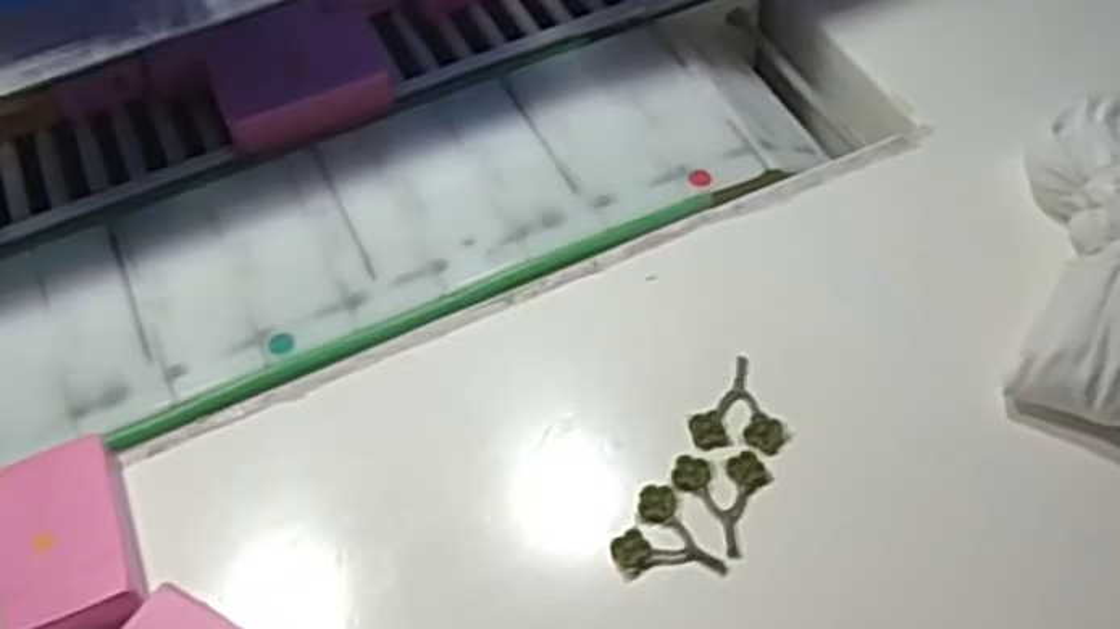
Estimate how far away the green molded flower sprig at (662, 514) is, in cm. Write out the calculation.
Opposite edges: (612, 561), (724, 561)
Actual span ≈ 3.9 cm
Apparent span = 724 - 612 = 112 px
Focal length ≈ 1130 px
Depth = focal length · actual span / apparent span = 1130 · 3.9 / 112 = 39.3 cm
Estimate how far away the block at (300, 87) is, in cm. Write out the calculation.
Opposite edges: (217, 101), (382, 45)
Actual span ≈ 8.2 cm
Apparent span = √((382 - 217)² + (101 - 45)²) = 174 px
Depth = focal length · actual span / apparent span = 1130 · 8.2 / 174 = 53.3 cm
